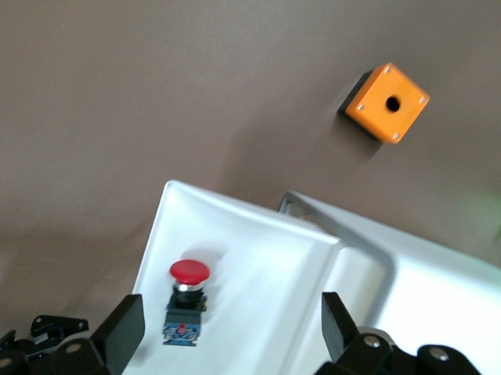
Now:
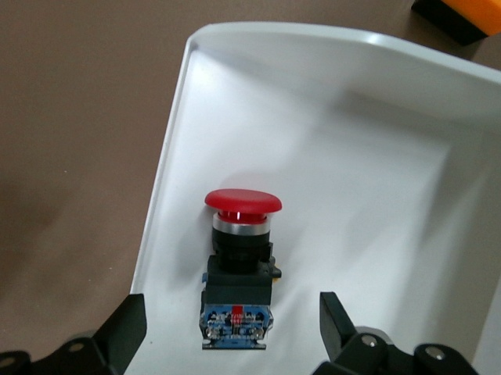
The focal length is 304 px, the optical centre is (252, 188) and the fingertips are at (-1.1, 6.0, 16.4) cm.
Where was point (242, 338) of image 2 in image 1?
[184, 340]
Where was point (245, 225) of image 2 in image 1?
[188, 286]
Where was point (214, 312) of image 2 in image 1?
[170, 326]
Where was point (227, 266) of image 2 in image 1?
[178, 304]
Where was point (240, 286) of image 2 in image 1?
[183, 315]
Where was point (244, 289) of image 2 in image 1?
[186, 316]
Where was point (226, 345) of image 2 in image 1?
[176, 343]
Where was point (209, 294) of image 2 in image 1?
[168, 317]
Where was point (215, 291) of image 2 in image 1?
[171, 316]
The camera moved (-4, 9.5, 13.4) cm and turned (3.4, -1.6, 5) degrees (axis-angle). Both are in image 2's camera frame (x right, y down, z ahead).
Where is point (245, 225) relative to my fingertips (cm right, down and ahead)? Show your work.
Match in image 1: (188, 286)
Lens distortion: small
Corrected for the turn = (188, 286) rotated by (-3.4, 1.6, -5) degrees = (205, 311)
Disparity in y = 311 - 225 = 86 px
Pixels from centre = 311 - 188 = 123 px
Depth = (focal length * move down - pixels from centre * move ahead) / disparity = (304 * 9.5 - 123 * 13.4) / 86 = (2888 - 1648.2) / 86 = 1239.8 / 86 = 14.4 cm
Right of the camera = (x - centre x) * depth / focal length = (245 - 252) * 14.4 / 304 = -0.3 cm
Down from the camera = (y - centre y) * depth / focal length = (225 - 188) * 14.4 / 304 = 1.8 cm
From the fingertips = (right, down, depth) - fingertips = (-0.3, 1.8, 14.4) - (-1.1, 6.0, 16.4) = (0.8, -4.2, -2.0) cm
Would the fingertips close on that exact spot? no
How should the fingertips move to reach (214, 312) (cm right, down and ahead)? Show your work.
Match in image 1: (170, 326)
Lens distortion: too large to triangulate
Depth: about 14.6 cm
Right of the camera = (x - centre x) * depth / focal length = (214 - 252) * 14.6 / 304 = -1.8 cm
Down from the camera = (y - centre y) * depth / focal length = (312 - 188) * 14.6 / 304 = 6.0 cm
From the fingertips = (right, down, depth) - fingertips = (-1.8, 6.0, 14.6) - (-1.1, 6.0, 16.4) = (-0.7, 0.0, -1.8) cm
Would the fingertips close on that exact spot? yes
